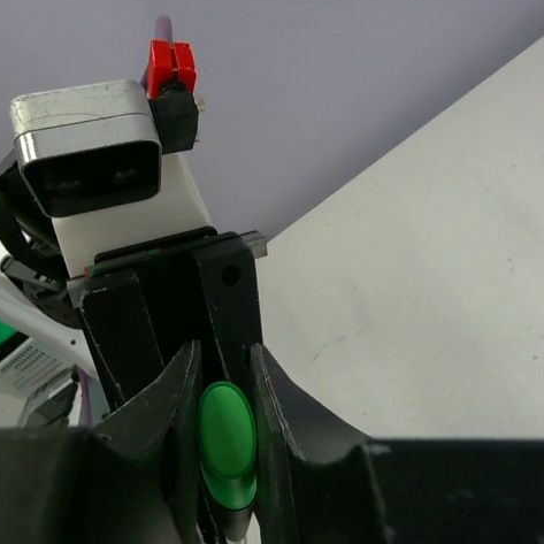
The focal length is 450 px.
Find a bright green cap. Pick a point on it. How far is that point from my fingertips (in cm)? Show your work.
Where the fingertips would meet: at (226, 329), depth ~ 14.9 cm
Bright green cap: at (228, 446), depth ~ 10.7 cm
Ahead = object depth - fingertip depth = 10.7 - 14.9 = -4.2 cm
Right of the fingertips ~ 0.1 cm
Down from the fingertips ~ 2.3 cm
Straight-line distance = sqrt(ahead**2 + right**2 + down**2) = sqrt((-4.2)**2 + 0.1**2 + 2.3**2) = 4.8 cm
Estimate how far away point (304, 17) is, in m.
0.569
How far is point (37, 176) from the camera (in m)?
0.136
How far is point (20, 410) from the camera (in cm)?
101.6
